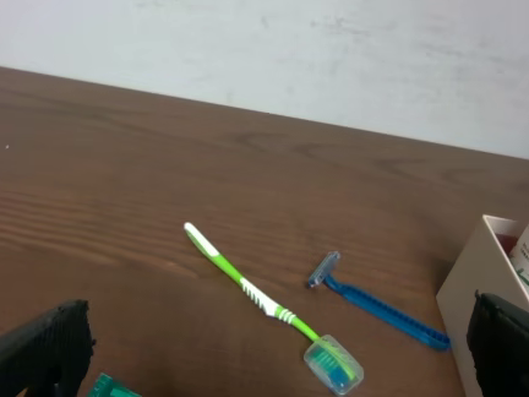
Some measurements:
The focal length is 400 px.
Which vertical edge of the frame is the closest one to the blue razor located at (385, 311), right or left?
Right.

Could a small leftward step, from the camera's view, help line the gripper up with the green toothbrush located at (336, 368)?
No.

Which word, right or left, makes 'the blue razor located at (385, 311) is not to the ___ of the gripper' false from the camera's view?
Right.

